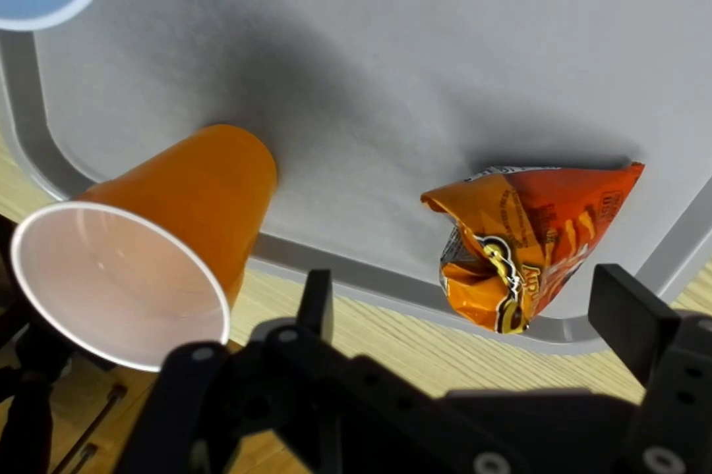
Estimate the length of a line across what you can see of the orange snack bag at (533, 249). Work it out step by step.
True span: about 7.4 cm
Endpoints: (532, 167), (535, 315)
Apparent span = sqrt((535 - 532)^2 + (315 - 167)^2) = 148 px
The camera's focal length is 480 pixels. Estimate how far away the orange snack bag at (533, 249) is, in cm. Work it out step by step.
Depth = focal length * true span / apparent span = 480 * 7.4 / 148 = 24.0 cm
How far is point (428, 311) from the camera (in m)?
0.32
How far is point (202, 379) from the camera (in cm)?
9.6
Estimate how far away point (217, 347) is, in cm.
10.8
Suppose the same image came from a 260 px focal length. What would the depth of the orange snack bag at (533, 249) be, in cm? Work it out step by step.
Depth = focal length * true span / apparent span = 260 * 7.4 / 148 = 13.0 cm
